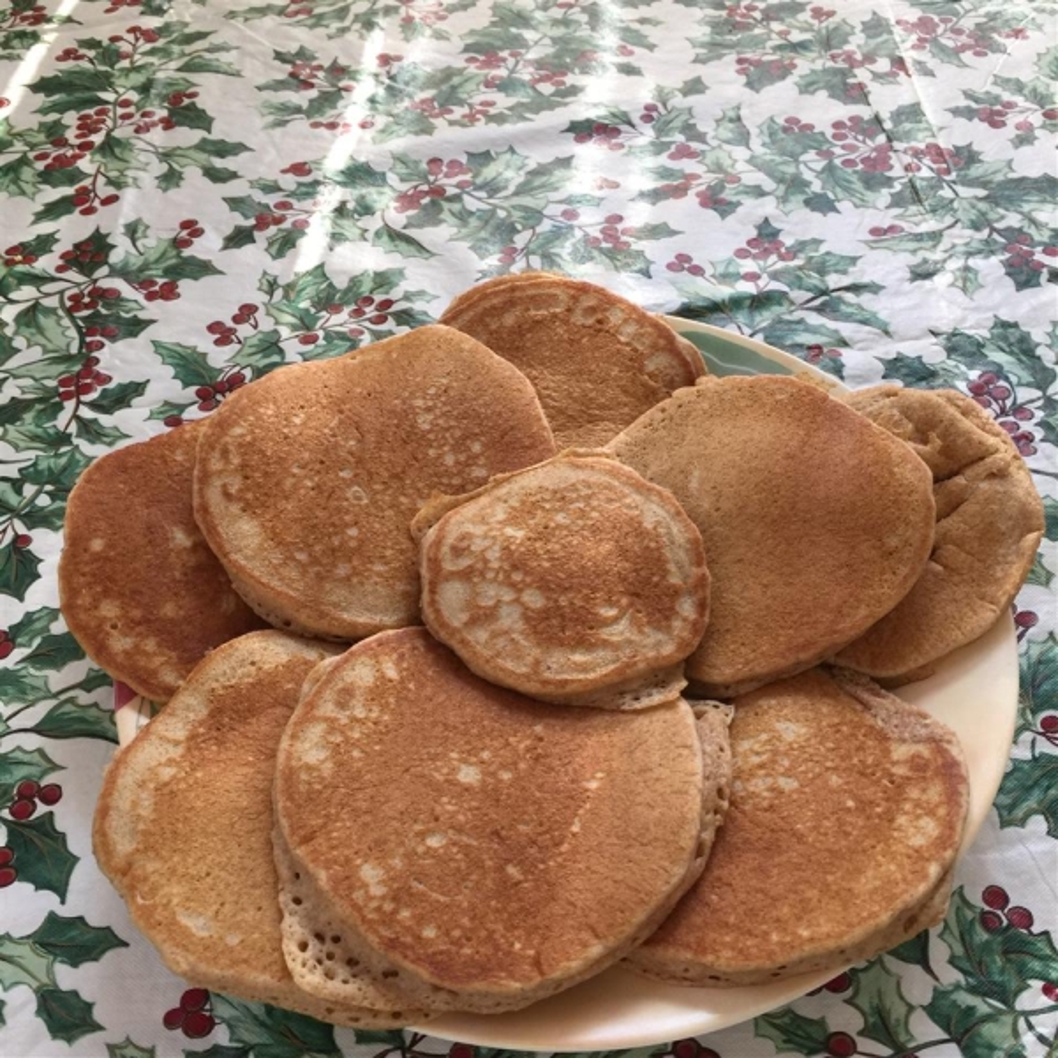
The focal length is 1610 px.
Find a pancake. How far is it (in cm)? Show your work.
Location: (484, 826)
Opposite edges: (279, 773), (695, 875)
Apparent size = √((695 - 279)² + (875 - 773)²) = 428 px
Real size ≈ 13.0 cm
Distance from the camera = focal length × real size / apparent size = 1610 × 13.0 / 428 = 48.9 cm
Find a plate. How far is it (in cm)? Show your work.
Location: (693, 1007)
Opposite edges: (559, 1050), (841, 387)
Apparent size = √((841 - 559)² + (1050 - 387)²) = 720 px
Real size ≈ 21.6 cm
Distance from the camera = focal length × real size / apparent size = 1610 × 21.6 / 720 = 48.3 cm
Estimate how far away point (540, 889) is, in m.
0.48
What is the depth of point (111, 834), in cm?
50.3
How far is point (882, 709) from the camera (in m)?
0.53
